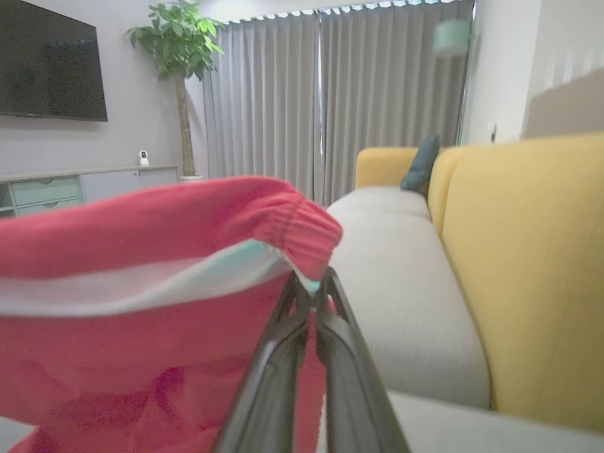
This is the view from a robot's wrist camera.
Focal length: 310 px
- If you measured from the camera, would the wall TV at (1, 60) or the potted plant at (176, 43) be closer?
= wall TV
